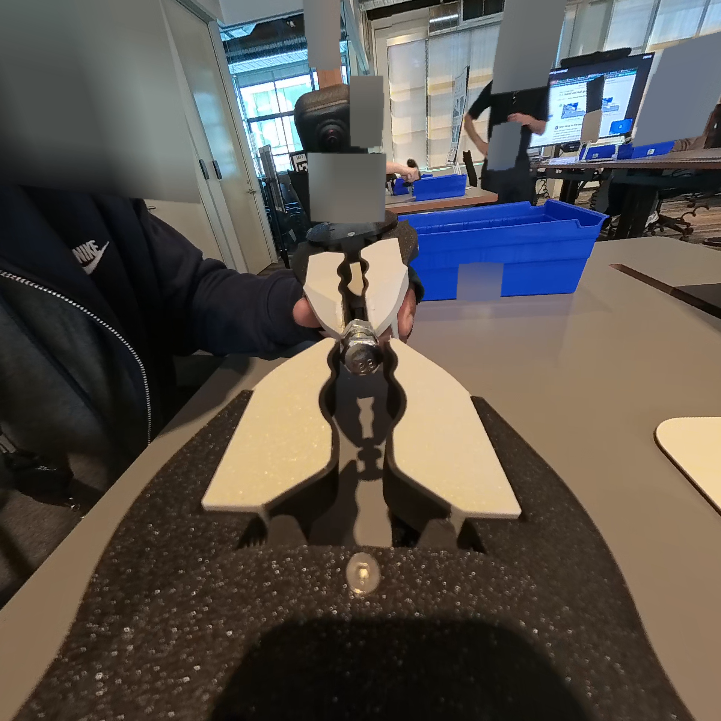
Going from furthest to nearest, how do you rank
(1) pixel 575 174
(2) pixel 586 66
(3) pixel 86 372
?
(2) pixel 586 66 > (1) pixel 575 174 > (3) pixel 86 372

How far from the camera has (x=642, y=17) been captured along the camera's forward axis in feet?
14.602

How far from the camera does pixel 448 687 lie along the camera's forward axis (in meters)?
0.039

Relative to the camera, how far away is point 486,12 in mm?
4489

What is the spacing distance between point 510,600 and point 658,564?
0.592ft

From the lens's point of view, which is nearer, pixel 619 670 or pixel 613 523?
pixel 619 670

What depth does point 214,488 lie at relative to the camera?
66 millimetres

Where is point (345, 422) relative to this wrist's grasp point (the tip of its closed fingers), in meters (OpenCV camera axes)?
(-0.014, 0.064, 0.128)

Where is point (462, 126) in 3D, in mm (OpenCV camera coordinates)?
(757, -1733, 2239)

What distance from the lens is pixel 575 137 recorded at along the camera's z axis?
15.115ft

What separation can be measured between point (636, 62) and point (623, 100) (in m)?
0.394

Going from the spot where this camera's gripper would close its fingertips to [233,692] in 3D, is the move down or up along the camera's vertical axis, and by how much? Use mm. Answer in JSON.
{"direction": "down", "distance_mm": 50}

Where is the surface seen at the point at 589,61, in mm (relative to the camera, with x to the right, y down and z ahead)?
(3082, -4027, 4073)

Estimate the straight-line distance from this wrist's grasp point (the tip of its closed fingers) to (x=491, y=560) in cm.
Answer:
10.4

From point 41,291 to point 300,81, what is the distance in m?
5.925

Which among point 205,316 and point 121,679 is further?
point 205,316

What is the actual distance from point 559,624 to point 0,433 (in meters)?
0.329

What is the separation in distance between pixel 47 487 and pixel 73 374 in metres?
0.091

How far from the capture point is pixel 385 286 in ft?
0.567

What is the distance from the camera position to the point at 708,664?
124 millimetres

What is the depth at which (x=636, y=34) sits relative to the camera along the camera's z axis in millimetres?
4541

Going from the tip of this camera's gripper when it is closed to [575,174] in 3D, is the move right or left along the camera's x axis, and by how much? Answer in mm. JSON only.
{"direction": "right", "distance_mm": 2017}

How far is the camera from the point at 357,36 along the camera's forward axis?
3.956 metres

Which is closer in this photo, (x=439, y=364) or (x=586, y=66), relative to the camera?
(x=439, y=364)

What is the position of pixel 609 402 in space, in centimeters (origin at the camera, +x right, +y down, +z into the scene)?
(20.9, 3.5, 25.4)

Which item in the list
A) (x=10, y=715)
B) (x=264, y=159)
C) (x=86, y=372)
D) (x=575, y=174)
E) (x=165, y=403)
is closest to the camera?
(x=10, y=715)

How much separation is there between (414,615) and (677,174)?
2886 millimetres
